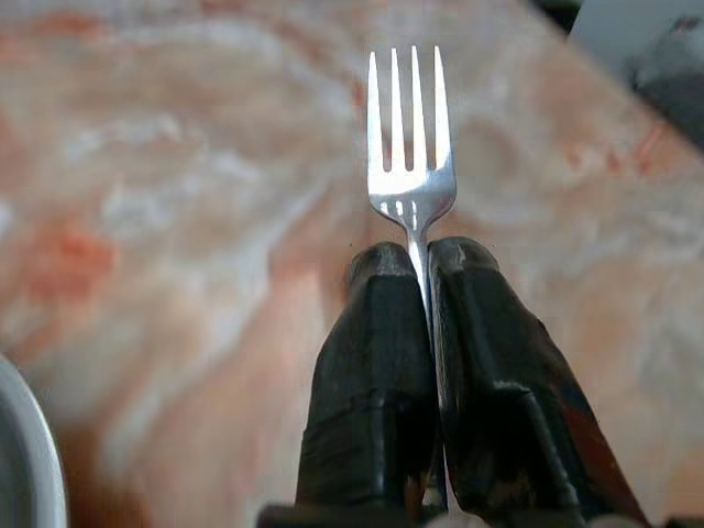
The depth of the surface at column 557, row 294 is 8.0 inches.
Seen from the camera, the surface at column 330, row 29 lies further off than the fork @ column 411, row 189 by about 11.2 inches.
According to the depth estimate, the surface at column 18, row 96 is 11.4 inches from the camera.
